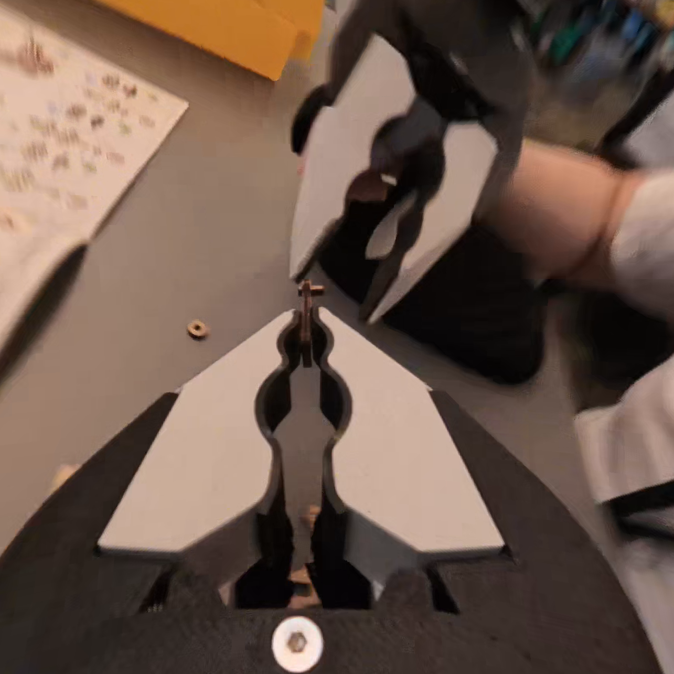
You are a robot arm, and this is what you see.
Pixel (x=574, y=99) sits 146 in from the camera.
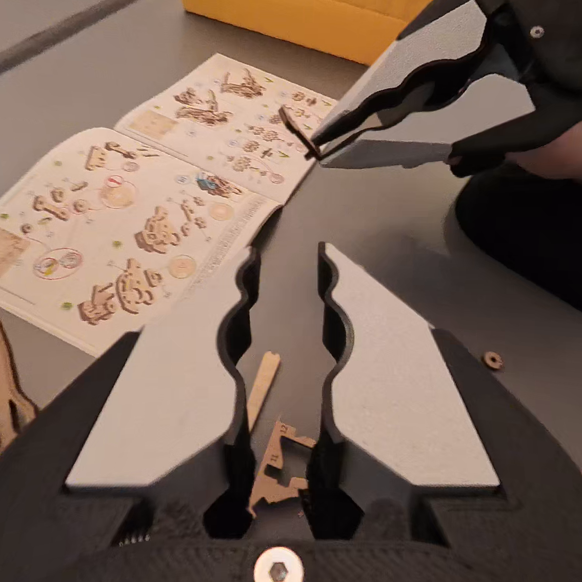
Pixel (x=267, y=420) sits 8 in from the camera.
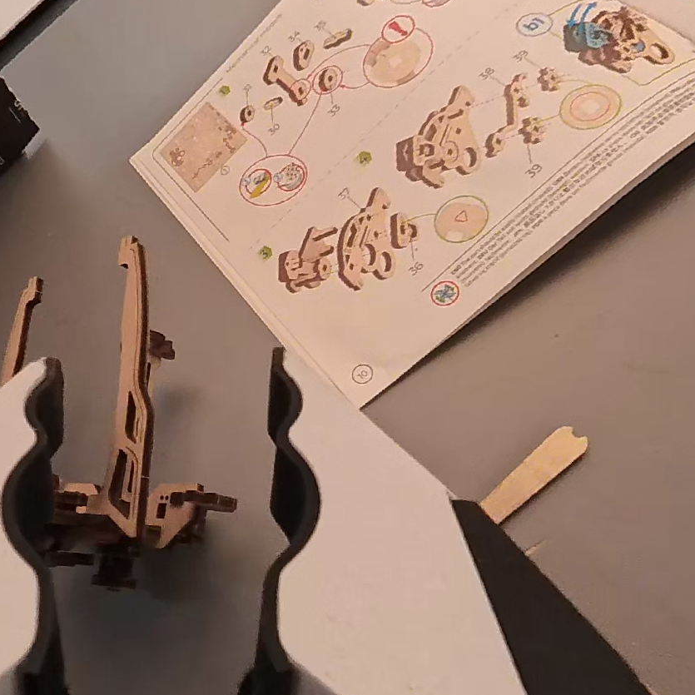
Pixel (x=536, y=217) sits 9 in from the camera.
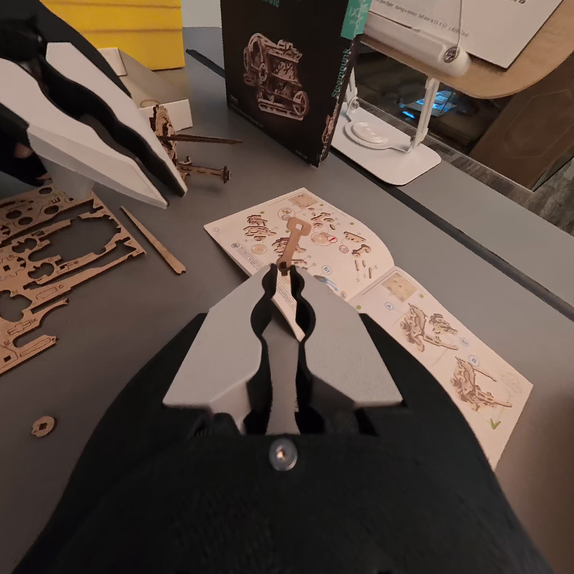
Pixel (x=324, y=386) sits 3 in from the camera.
